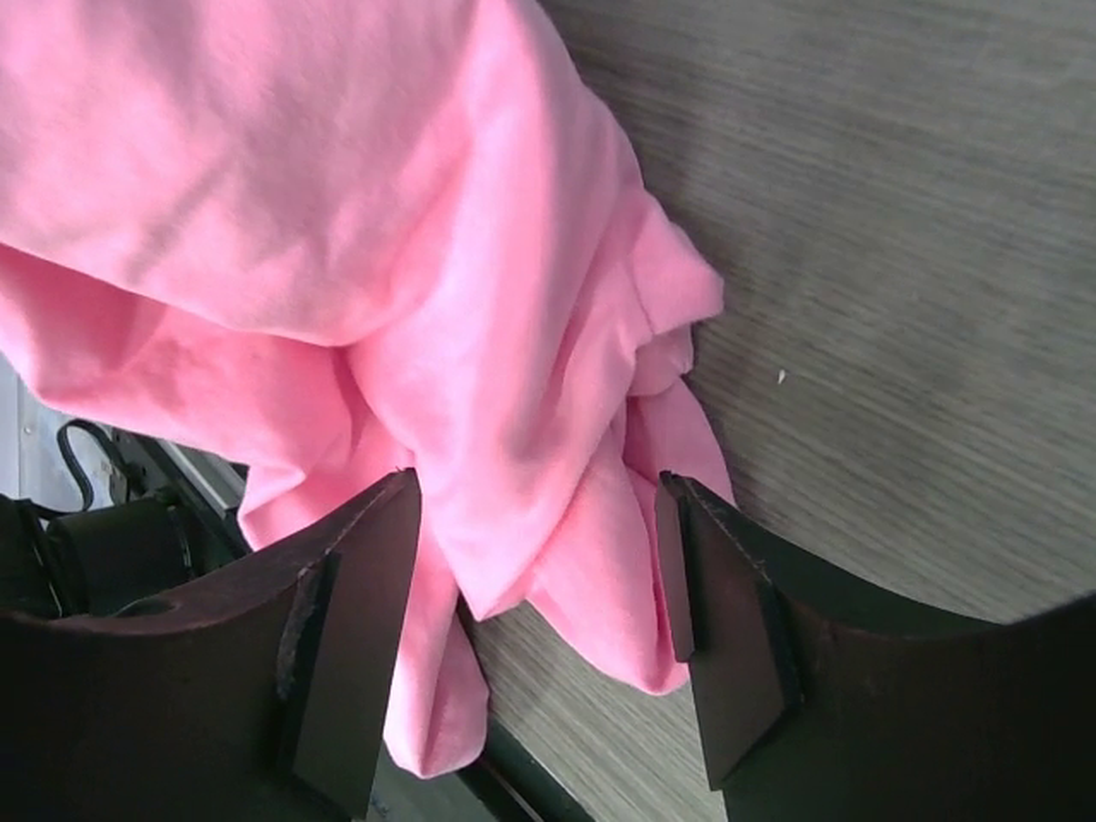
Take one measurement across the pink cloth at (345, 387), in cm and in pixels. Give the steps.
Real size ~ 16.6 cm
Endpoints: (31, 387), (685, 387)
Size in pixels = 685 - 31 = 654 px
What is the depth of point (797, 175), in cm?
16.3
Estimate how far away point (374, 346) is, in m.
0.185
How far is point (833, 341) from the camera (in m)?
0.163
